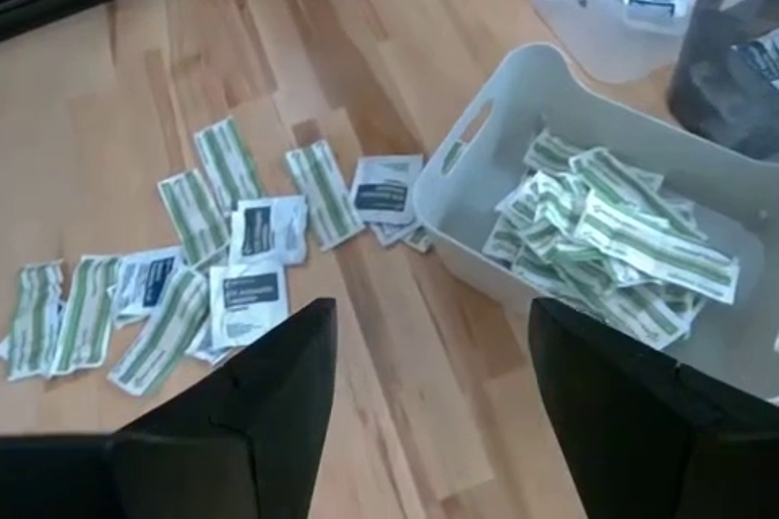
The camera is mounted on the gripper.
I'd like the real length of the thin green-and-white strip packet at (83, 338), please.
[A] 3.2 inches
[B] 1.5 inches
A
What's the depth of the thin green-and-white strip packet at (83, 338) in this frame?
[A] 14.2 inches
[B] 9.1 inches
A
